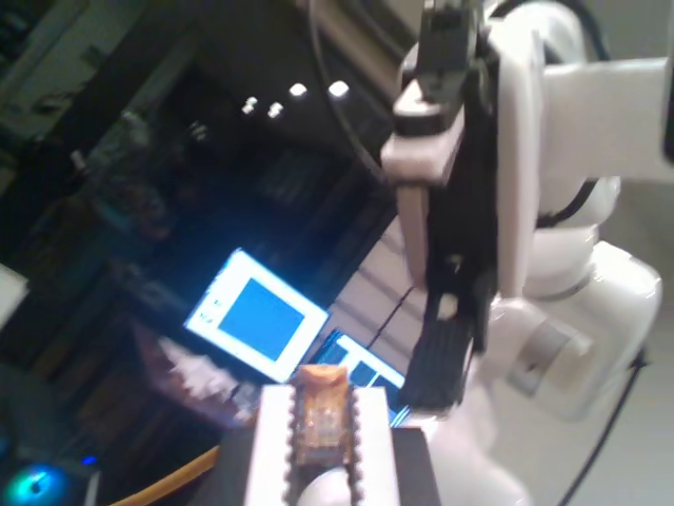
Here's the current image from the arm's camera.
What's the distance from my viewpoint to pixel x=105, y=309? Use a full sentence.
Along the camera's viewing axis, pixel x=105, y=309 is 2.27 m out.

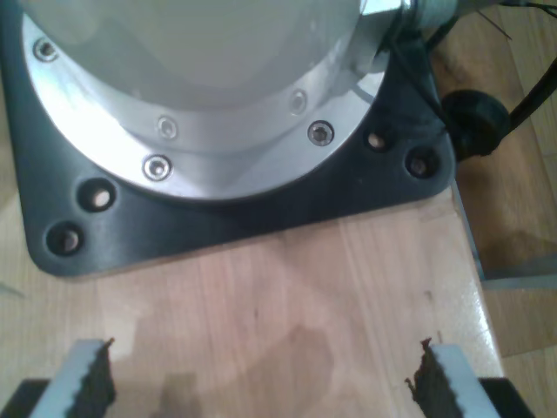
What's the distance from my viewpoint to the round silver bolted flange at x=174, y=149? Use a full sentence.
Along the camera's viewing axis, the round silver bolted flange at x=174, y=149 is 0.17 m out.

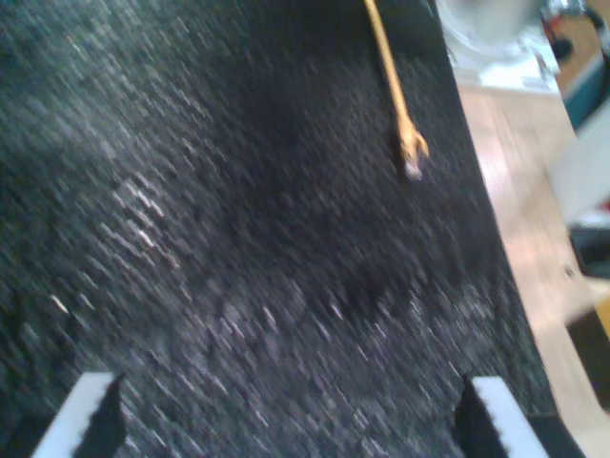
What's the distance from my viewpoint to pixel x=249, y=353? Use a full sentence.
Along the camera's viewing axis, pixel x=249, y=353 is 0.28 m out.

